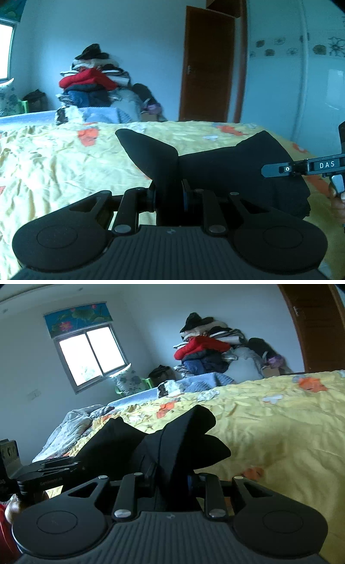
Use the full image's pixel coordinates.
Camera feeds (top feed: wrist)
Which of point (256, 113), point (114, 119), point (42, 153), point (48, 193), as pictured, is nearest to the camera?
point (48, 193)

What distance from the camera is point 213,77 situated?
235.1 centimetres

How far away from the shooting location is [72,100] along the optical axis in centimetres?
142.6

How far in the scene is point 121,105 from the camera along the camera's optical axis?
1800 mm

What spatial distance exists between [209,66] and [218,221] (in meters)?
2.615

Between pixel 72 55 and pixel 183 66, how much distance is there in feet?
5.829

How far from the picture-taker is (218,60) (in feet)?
7.373

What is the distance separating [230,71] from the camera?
92.29 inches

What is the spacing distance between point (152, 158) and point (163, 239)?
116 mm

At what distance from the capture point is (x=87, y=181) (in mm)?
294

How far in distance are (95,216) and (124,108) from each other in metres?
1.869

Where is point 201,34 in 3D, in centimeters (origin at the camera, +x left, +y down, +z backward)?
(-47.8, -174.2, -204.7)

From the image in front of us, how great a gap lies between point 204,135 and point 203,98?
2.057m

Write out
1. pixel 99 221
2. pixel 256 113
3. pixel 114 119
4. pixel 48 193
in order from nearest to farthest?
pixel 99 221
pixel 48 193
pixel 114 119
pixel 256 113

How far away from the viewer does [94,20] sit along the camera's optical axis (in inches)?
66.59

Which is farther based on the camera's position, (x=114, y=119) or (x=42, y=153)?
(x=114, y=119)

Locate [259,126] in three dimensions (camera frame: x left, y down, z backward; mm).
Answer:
(-458, -95, -736)

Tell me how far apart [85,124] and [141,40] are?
6.607 feet

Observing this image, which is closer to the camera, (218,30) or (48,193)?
(48,193)

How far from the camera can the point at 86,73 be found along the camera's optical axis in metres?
1.424

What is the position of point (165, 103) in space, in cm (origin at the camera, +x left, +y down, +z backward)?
(7.5, -64.8, -242.9)

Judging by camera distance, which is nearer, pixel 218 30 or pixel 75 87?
pixel 75 87

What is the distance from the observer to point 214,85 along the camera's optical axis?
2406 millimetres
